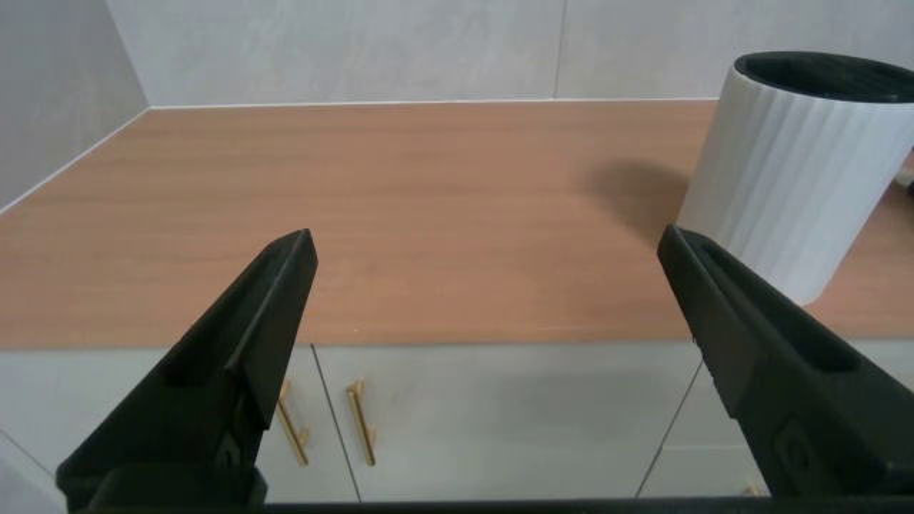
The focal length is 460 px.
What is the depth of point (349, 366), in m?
0.472
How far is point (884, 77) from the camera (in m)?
0.378
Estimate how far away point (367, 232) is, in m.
0.558
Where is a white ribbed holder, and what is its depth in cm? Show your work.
Location: (800, 172)
Edges: (718, 101), (877, 201)
Size in the image = √((877 − 718)² + (201 − 101)²) = 188 px
Physical size ≈ 15.3 cm
Depth = focal length × physical size / size in the image = 460 × 15.3 / 188 = 37.4 cm
